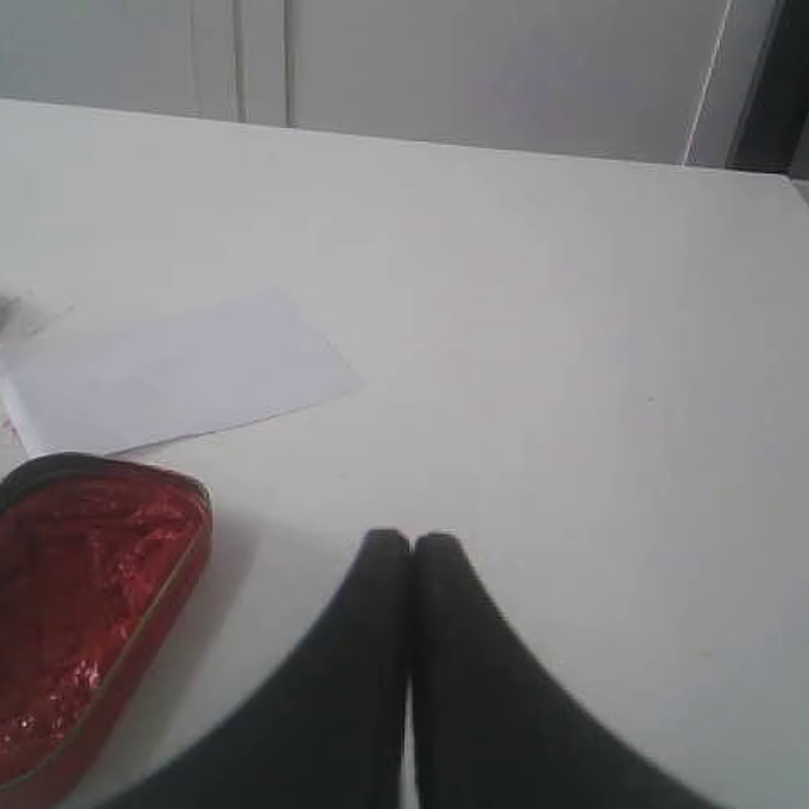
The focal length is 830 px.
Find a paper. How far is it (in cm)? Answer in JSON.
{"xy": [243, 361], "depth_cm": 42.9}
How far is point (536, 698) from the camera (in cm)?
7.5
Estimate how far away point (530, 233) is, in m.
0.570
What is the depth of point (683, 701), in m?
0.284
